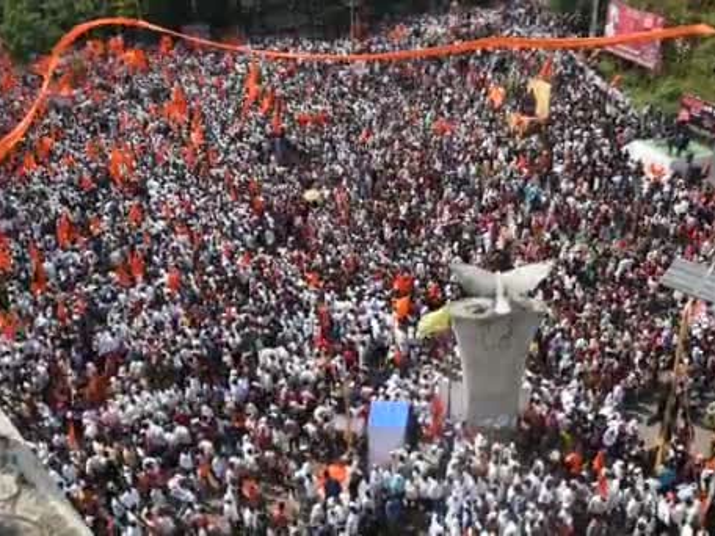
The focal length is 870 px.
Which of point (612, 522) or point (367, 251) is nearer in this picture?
point (612, 522)

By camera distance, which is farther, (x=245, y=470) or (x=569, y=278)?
(x=569, y=278)

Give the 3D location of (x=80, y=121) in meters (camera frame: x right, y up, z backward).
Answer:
(-8.13, 4.31, -25.85)

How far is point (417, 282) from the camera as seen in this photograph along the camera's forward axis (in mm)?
15685

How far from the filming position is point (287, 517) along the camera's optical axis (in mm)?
11372

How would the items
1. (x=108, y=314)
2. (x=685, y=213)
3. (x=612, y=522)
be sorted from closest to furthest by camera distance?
(x=612, y=522)
(x=108, y=314)
(x=685, y=213)

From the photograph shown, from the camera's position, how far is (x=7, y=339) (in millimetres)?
14429

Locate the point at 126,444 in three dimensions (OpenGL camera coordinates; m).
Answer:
(-3.23, -2.47, -12.29)

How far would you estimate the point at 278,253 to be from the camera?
17660mm

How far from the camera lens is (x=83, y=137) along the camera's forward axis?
2436cm

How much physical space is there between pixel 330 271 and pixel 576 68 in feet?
52.3

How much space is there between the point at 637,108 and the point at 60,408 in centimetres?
1933

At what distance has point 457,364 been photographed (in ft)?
47.3

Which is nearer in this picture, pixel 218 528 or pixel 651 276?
pixel 218 528

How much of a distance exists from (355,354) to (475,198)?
22.9 feet

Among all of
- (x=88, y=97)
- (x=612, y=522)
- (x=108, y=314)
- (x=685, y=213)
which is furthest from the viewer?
(x=88, y=97)

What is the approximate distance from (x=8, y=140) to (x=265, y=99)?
481 inches

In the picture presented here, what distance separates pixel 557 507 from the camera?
1064 cm

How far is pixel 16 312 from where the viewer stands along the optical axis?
15591 millimetres

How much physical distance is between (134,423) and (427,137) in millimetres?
13030

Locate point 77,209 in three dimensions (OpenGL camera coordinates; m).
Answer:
(-6.21, 1.30, -19.50)

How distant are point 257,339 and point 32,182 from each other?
9529 millimetres

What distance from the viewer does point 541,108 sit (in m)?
23.1
